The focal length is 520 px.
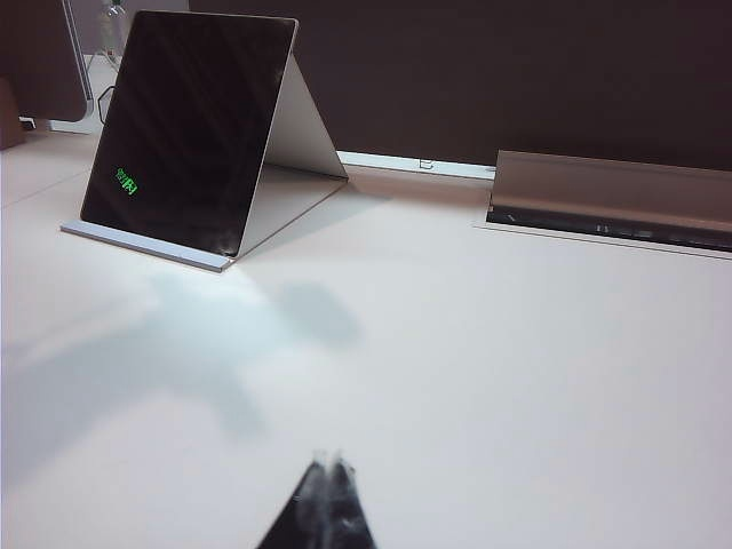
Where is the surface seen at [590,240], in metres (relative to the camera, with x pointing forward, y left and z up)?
(0.524, -0.218, 0.034)

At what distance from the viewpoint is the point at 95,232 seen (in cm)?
51.8

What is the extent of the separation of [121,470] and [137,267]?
0.765 feet

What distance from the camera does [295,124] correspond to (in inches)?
22.73

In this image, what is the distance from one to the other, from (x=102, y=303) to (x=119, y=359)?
81 millimetres

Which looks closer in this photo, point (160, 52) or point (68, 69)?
point (160, 52)

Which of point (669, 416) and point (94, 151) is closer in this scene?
point (669, 416)

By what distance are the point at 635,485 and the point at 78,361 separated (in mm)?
353

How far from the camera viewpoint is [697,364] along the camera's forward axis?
0.362m

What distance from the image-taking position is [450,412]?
12.58 inches

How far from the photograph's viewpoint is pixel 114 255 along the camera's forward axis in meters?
0.487

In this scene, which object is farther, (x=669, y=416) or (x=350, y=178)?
(x=350, y=178)

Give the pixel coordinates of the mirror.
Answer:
(189, 130)

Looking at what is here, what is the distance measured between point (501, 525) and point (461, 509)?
2.0 centimetres

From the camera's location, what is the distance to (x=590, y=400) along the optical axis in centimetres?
32.9

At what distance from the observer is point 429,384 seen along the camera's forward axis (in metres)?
0.340

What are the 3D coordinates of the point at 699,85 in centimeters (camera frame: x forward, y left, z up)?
(55.0, -34.3, 19.9)

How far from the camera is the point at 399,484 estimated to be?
274 mm
